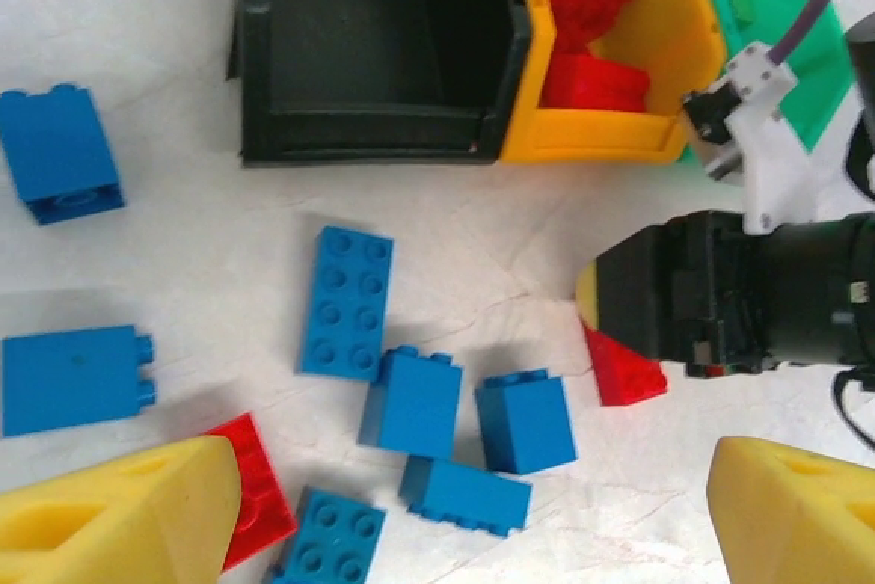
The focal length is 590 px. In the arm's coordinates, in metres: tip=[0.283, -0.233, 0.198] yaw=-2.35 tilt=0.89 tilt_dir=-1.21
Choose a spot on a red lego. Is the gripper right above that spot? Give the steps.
Red lego: pixel (264, 522)
Going straight down, the gripper lands at: (275, 458)
Error right in the image ≈ -0.005 m
Error up in the image ≈ -0.022 m
Image right, in the arm's axes = (cos(yaw), sin(yaw)) = (cos(-2.35), sin(-2.35)) = (-0.703, -0.711)
Image up, in the arm's axes = (-sin(yaw), cos(yaw)) = (0.711, -0.703)
Move = error right × image right + error up × image up = -0.005 × (-0.703, -0.711) + (-0.022) × (0.711, -0.703) = (-0.012, 0.019) m
Target = tip + move = (0.283, -0.233) + (-0.012, 0.019) = (0.271, -0.214) m
Distance to move = √((-0.012)² + 0.019²) = 0.022 m
Lined up (within 0.02 m)? 0.022 ≥ 0.02, so no
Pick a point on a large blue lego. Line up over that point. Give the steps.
Large blue lego: pixel (352, 270)
Going straight down, the gripper lands at: (275, 458)
Error right in the image ≈ 0.022 m
Error up in the image ≈ 0.078 m
Image right, in the arm's axes = (cos(yaw), sin(yaw)) = (cos(-2.35), sin(-2.35)) = (-0.703, -0.711)
Image up, in the arm's axes = (-sin(yaw), cos(yaw)) = (0.711, -0.703)
Move = error right × image right + error up × image up = 0.022 × (-0.703, -0.711) + 0.078 × (0.711, -0.703) = (0.040, -0.070) m
Target = tip + move = (0.283, -0.233) + (0.040, -0.070) = (0.323, -0.303) m
Distance to move = √(0.040² + (-0.070)²) = 0.081 m
Lined up to begin with (within 0.02 m)? 0.081 ≥ 0.02, so no
